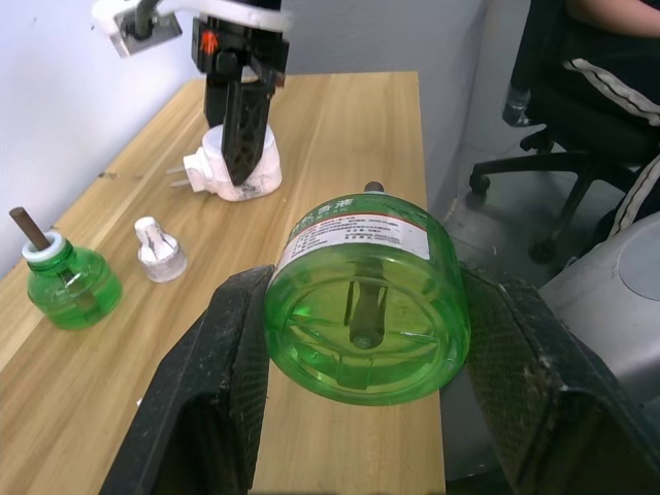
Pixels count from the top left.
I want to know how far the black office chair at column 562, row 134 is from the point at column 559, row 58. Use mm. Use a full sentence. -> The distance separating the black office chair at column 562, row 134 and the point at column 559, row 58 is roughly 157 millimetres.
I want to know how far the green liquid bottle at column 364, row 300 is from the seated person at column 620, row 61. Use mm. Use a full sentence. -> The distance separating the green liquid bottle at column 364, row 300 and the seated person at column 620, row 61 is roughly 979 millimetres.
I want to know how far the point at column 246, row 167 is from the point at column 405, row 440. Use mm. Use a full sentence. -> The distance separating the point at column 246, row 167 and the point at column 405, row 440 is roughly 200 millimetres.
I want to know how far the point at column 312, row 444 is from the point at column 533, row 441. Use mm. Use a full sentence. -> The distance separating the point at column 312, row 444 and the point at column 533, row 441 is roughly 142 millimetres.
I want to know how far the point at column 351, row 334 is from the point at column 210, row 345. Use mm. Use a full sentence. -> The distance separating the point at column 351, row 334 and the point at column 210, row 345 is roughly 33 millimetres.
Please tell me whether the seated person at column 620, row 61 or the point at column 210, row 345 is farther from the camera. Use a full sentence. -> Comparing the seated person at column 620, row 61 with the point at column 210, row 345, the object at greater depth is the seated person at column 620, row 61.
